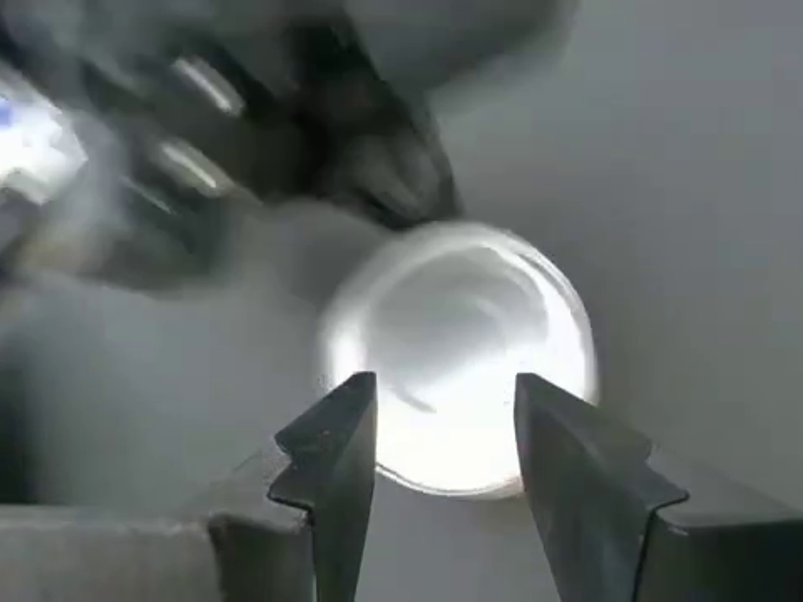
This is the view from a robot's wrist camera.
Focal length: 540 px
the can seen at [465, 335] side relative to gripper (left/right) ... right
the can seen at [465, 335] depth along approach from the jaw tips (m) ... 0.077
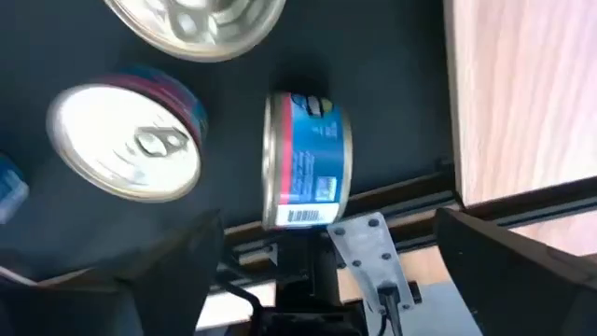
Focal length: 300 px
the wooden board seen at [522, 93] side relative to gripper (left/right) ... right
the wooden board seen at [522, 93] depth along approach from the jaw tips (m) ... 0.067
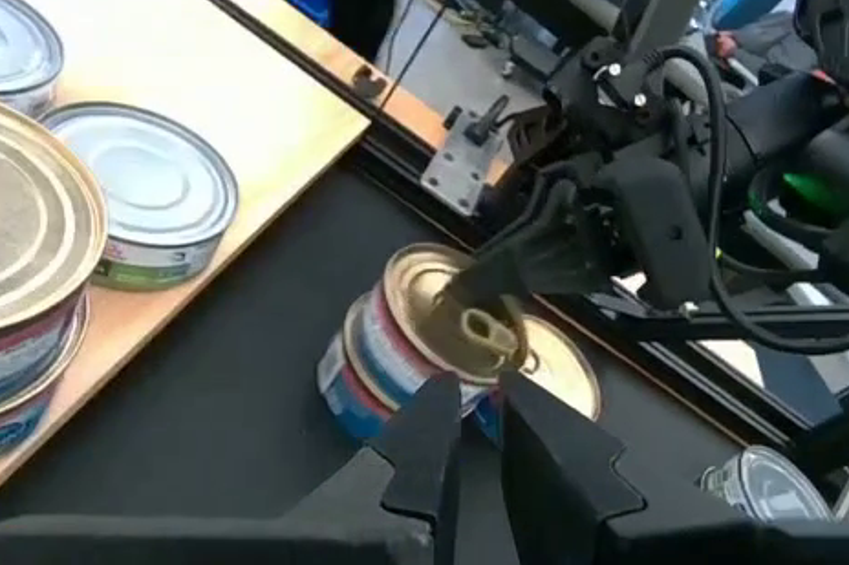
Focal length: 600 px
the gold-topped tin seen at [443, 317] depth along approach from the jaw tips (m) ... 0.165
